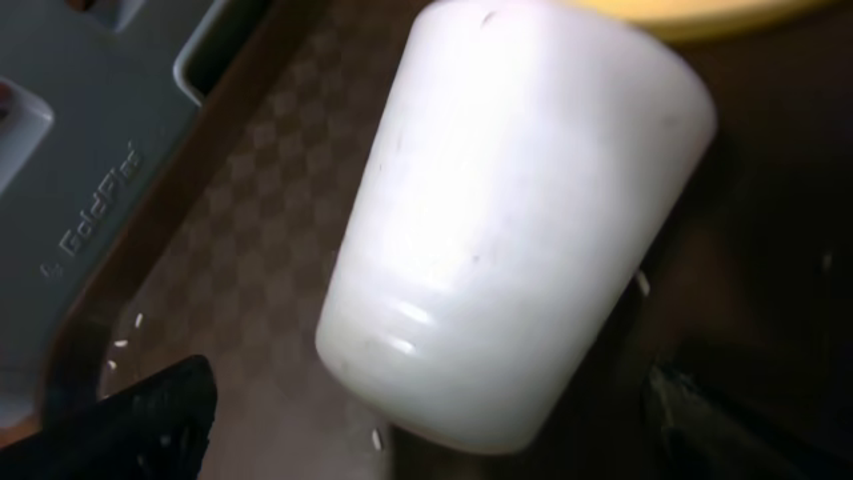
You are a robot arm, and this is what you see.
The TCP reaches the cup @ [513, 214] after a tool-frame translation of 17 millimeters right, 42 millimeters up and 2 millimeters forward.
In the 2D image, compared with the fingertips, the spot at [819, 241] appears higher.
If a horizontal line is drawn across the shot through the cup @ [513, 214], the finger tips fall below it.
